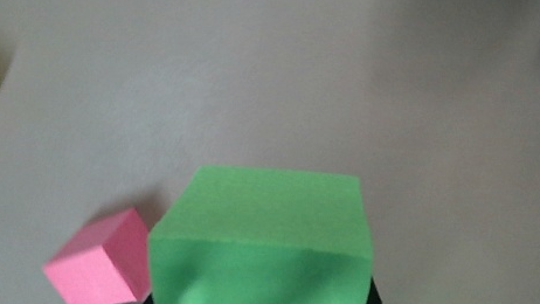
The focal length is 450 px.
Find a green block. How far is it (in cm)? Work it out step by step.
Position in the image: (261, 253)
Edge pixels: (152, 282), (369, 282)
Apparent size = 369 - 152 = 217 px
Actual size: about 5.8 cm
Distance = focal length * actual size / apparent size = 450 * 5.8 / 217 = 12.0 cm
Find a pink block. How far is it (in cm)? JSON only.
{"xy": [97, 271], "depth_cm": 35.1}
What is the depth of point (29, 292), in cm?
44.5
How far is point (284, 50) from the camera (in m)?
0.34
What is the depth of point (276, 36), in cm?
33.5
